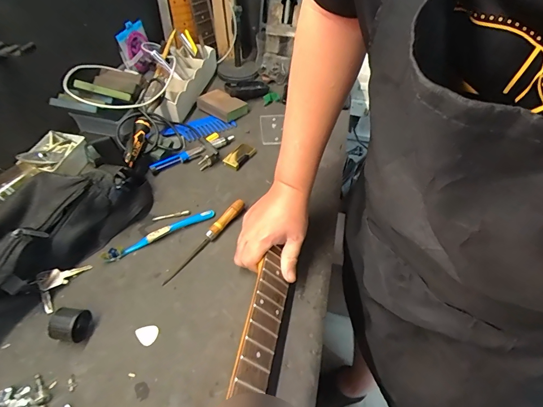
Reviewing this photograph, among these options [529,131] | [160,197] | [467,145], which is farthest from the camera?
[160,197]

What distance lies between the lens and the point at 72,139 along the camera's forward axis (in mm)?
670

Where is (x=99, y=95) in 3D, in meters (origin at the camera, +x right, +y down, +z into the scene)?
(-0.333, -0.210, 0.658)

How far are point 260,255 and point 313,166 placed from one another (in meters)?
0.149

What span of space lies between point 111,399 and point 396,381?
0.430m

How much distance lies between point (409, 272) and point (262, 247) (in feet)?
0.657

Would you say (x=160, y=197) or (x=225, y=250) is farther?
(x=160, y=197)

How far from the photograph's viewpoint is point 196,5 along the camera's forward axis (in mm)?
873

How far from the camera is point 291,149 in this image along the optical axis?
19.37 inches

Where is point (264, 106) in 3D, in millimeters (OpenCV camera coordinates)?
(-16, -238, 832)

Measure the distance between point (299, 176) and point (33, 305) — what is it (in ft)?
1.381

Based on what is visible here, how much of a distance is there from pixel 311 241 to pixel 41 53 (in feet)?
1.843

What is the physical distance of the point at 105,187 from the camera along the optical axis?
0.520m

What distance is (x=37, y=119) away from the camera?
0.666m

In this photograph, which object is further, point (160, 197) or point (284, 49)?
point (284, 49)

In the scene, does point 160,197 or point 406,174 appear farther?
point 160,197

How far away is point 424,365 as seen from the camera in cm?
52.0

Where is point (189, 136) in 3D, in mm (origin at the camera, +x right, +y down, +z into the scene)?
(-179, -145, 738)

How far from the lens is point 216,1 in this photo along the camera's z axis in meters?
0.845

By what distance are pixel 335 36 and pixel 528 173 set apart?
31.8cm

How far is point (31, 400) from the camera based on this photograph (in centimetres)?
39.6

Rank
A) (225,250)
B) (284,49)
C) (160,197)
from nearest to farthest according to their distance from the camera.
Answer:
(225,250), (160,197), (284,49)

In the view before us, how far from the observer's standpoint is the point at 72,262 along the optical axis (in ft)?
1.711
